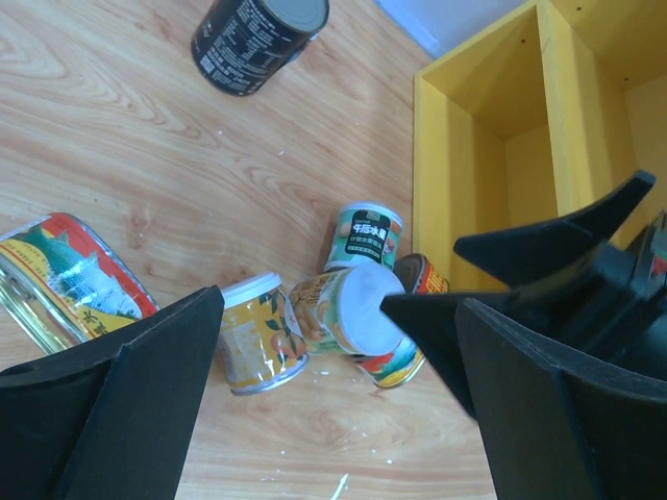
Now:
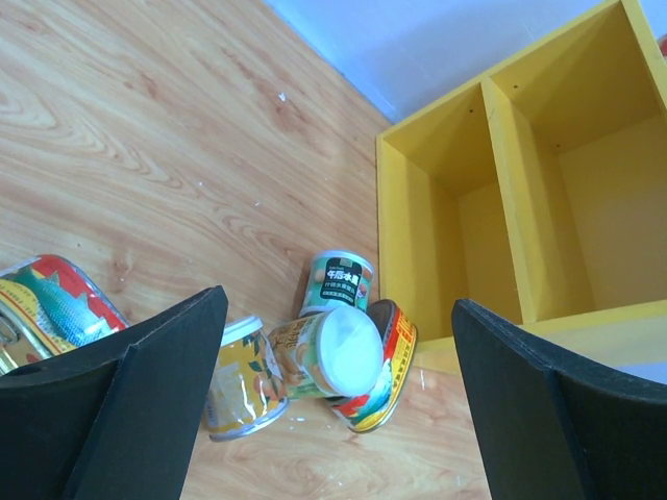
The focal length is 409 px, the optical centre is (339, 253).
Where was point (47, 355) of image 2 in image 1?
[59, 315]
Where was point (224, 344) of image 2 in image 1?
[239, 304]
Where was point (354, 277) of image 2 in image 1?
[382, 231]
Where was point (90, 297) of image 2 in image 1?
[100, 256]
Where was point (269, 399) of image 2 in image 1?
[287, 357]
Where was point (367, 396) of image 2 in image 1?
[391, 354]
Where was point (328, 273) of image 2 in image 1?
[354, 227]
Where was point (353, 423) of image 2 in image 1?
[377, 379]
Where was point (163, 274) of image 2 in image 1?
[182, 229]
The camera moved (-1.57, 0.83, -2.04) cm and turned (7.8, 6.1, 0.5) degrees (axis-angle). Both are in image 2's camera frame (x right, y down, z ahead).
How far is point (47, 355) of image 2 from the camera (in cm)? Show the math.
In image 1: (59, 315)
Lens distortion: small
With the camera's turn undone = (59, 315) rotated by (-7.8, -6.1, -0.5) degrees = (-20, 385)
Disparity in x = -20 − 47 = -67 px
Pixels from centre = -20 − 339 = -359 px
Depth = (focal length × move right − pixels from centre × move ahead) / disparity = (409 × (-1.57) − (-359) × (-2.04)) / (-67) = (-642.13 − 732.36) / (-67) = -1374.49 / (-67) = 20.5 cm
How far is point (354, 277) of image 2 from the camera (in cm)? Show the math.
In image 1: (382, 231)
Lens distortion: small
With the camera's turn undone = (382, 231) rotated by (-7.8, -6.1, -0.5) degrees = (338, 287)
Disparity in x = 338 − 354 = -16 px
Pixels from centre = 338 − 339 = -1 px
Depth = (focal length × move right − pixels from centre × move ahead) / disparity = (409 × (-1.57) − (-1) × (-2.04)) / (-16) = (-642.13 − 2.04) / (-16) = -644.17 / (-16) = 40.3 cm
